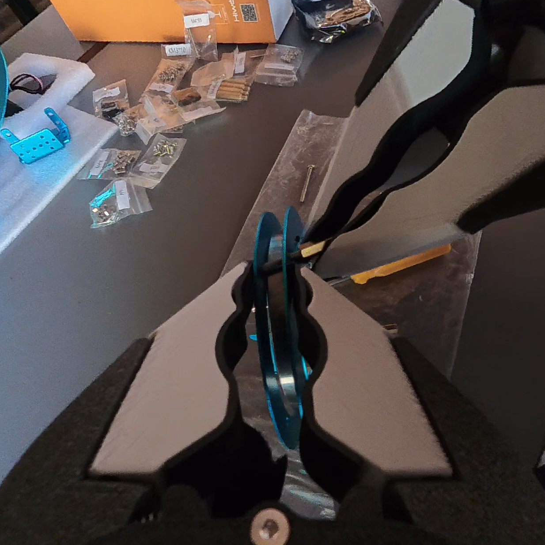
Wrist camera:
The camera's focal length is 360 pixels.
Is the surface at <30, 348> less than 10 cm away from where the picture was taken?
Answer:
No
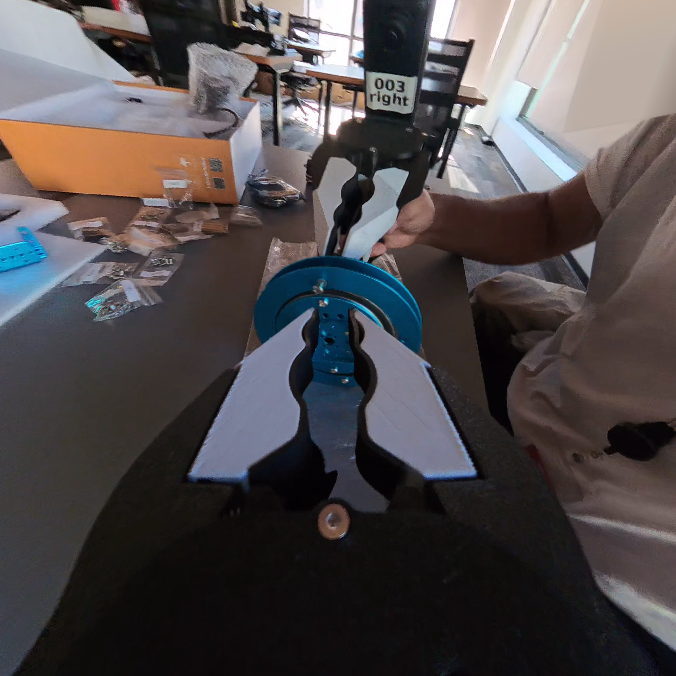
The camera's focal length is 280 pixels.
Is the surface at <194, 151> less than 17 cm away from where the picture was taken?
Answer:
No
